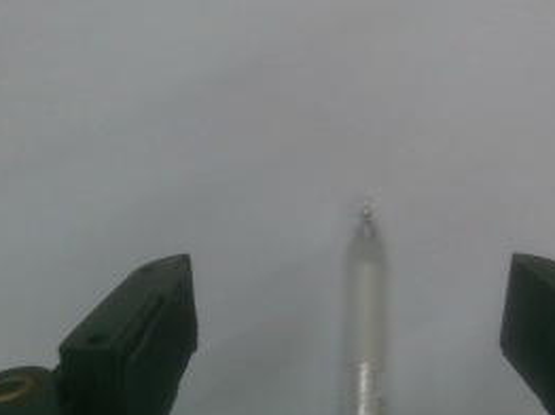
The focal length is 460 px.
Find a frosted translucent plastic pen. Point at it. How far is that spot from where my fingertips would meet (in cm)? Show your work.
Where the fingertips would meet: at (347, 280), depth ≈ 11.2 cm
Frosted translucent plastic pen: at (365, 263), depth ≈ 14.7 cm
Ahead = object depth − fingertip depth = 14.7 − 11.2 = 3.5 cm
Right of the fingertips ≈ 0.9 cm
Down from the fingertips ≈ -0.3 cm
Total distance = √(ahead² + right² + down²) = √(3.5² + 0.9² + (-0.3)²) = 3.6 cm
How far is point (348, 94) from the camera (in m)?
0.170
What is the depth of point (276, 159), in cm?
15.9
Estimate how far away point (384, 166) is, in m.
0.160
